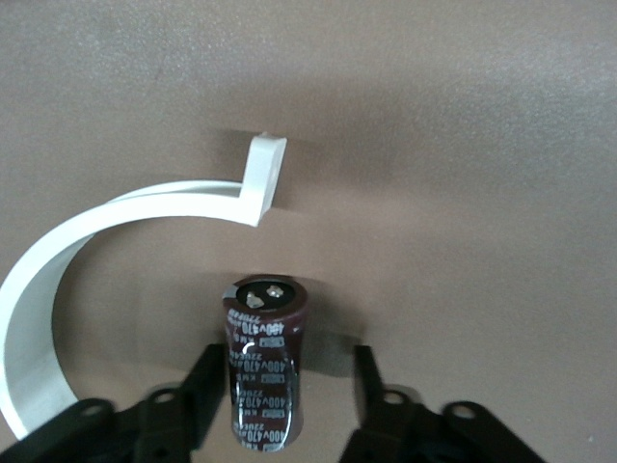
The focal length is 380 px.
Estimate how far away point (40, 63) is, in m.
0.119
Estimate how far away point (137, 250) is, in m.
0.143
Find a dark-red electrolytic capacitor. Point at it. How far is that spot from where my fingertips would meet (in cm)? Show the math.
Where the fingertips would meet: pixel (288, 376), depth ≈ 16.4 cm
Dark-red electrolytic capacitor: pixel (265, 361), depth ≈ 12.6 cm
Forward = object depth - fingertip depth = 12.6 - 16.4 = -3.8 cm
Right of the fingertips ≈ -0.5 cm
Down from the fingertips ≈ -2.0 cm
Total distance = sqrt(forward^2 + right^2 + down^2) = sqrt((-3.8)^2 + (-0.5)^2 + (-2.0)^2) = 4.3 cm
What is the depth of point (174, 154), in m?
0.129
